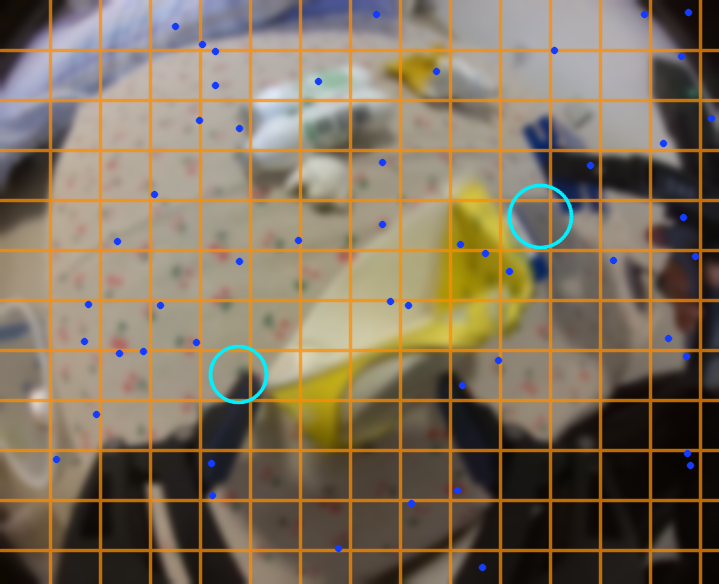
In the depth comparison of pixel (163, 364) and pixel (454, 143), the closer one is pixel (163, 364).
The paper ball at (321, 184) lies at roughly 14.9 cm from the camera.
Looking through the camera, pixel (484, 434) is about 6.5 cm away.
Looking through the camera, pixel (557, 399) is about 16.5 cm away.
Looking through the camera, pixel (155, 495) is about 10.5 cm away.
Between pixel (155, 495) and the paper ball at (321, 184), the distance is 21.6 cm.
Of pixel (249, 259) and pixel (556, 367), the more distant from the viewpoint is pixel (556, 367).
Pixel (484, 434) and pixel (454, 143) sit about 23.5 cm from each other.
